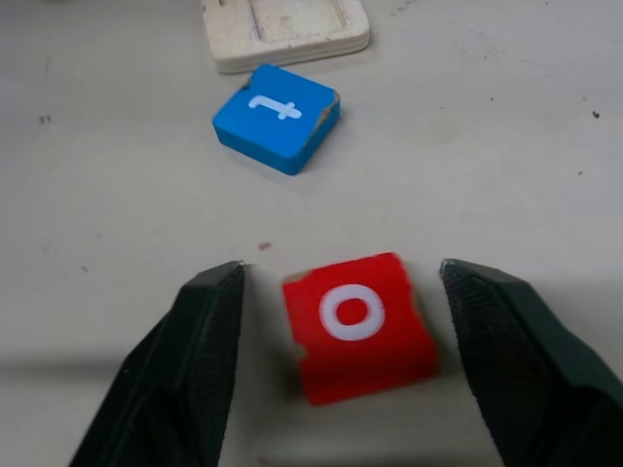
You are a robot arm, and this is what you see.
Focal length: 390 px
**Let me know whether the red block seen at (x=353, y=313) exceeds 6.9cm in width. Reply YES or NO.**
NO

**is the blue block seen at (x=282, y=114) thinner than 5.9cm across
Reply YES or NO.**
YES

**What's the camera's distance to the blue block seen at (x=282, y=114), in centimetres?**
approximately 11.6cm

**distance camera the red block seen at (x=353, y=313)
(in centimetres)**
approximately 9.3cm

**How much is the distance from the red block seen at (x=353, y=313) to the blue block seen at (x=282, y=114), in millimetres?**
approximately 63mm

